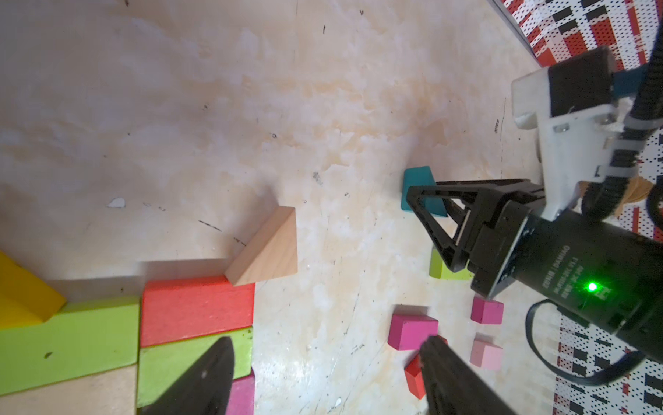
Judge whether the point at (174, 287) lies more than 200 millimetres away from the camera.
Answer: No.
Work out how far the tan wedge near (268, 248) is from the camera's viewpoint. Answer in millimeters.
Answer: 150 millimetres.
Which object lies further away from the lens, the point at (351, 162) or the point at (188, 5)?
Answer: The point at (351, 162).
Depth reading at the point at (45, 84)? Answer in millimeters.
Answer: 117 millimetres.
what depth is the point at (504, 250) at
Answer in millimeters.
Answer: 160 millimetres.
